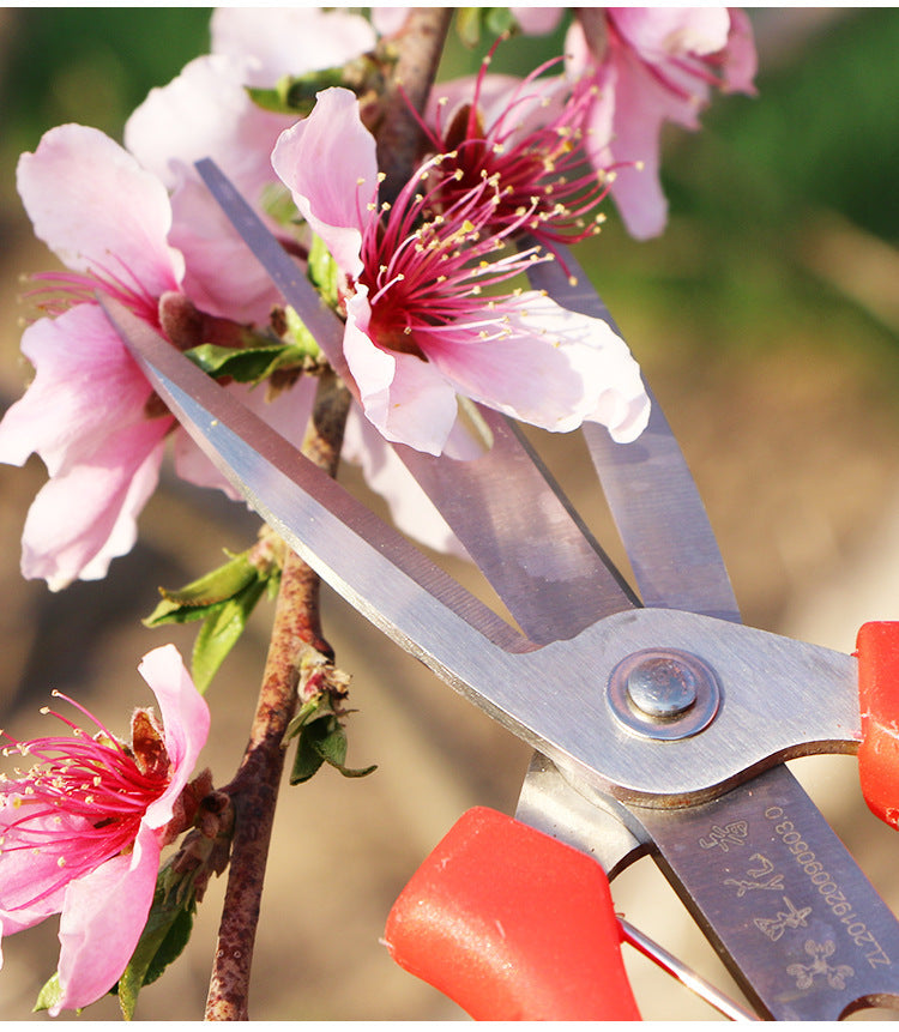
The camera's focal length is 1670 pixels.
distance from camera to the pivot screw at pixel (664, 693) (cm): 14
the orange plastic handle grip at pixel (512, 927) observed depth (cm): 13
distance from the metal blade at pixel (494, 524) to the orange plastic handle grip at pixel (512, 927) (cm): 4
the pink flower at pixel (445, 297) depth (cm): 16
